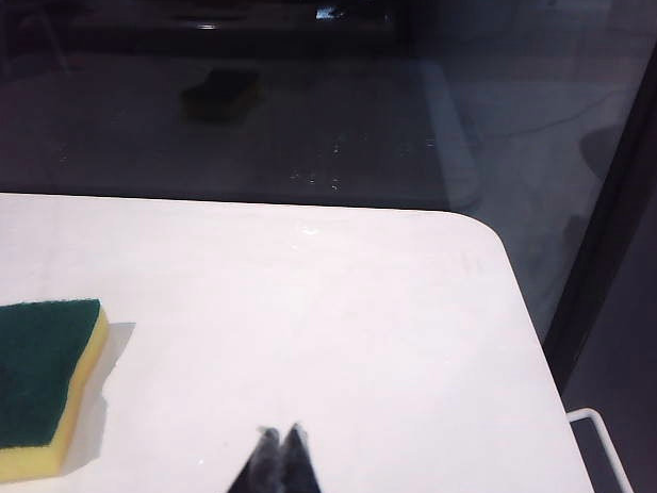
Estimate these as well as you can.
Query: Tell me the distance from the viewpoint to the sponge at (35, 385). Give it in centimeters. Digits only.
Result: 26
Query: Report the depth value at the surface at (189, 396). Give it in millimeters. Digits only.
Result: 292
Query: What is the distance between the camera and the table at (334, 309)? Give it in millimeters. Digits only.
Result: 352
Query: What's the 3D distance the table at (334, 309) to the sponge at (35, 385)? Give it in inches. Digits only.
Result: 7
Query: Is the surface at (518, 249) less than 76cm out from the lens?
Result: yes
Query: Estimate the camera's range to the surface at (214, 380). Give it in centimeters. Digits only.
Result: 30
